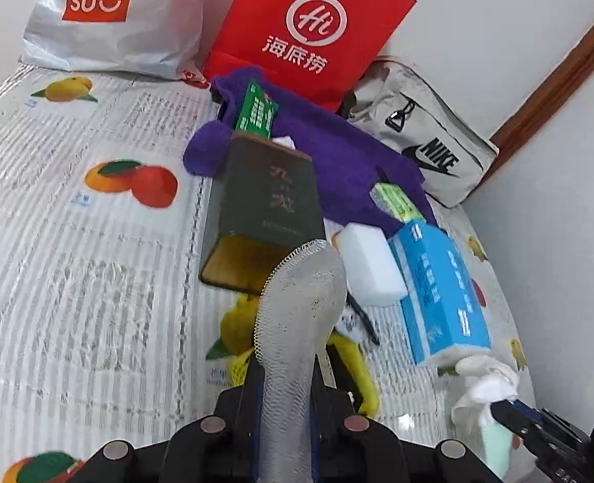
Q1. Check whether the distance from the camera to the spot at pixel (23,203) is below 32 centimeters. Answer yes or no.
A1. yes

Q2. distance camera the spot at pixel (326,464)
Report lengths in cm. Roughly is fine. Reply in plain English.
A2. The range from the camera to the spot at pixel (326,464) is 6 centimeters.

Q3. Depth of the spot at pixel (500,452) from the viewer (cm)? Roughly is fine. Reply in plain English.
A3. From where the picture was taken, the spot at pixel (500,452) is about 18 centimeters away.

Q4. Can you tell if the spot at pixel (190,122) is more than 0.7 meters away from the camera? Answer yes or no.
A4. no

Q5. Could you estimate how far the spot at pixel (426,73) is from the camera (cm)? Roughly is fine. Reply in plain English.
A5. The range from the camera to the spot at pixel (426,73) is 57 centimeters.

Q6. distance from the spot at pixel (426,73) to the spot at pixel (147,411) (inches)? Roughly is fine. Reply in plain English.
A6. The estimated distance from the spot at pixel (147,411) to the spot at pixel (426,73) is 29 inches.

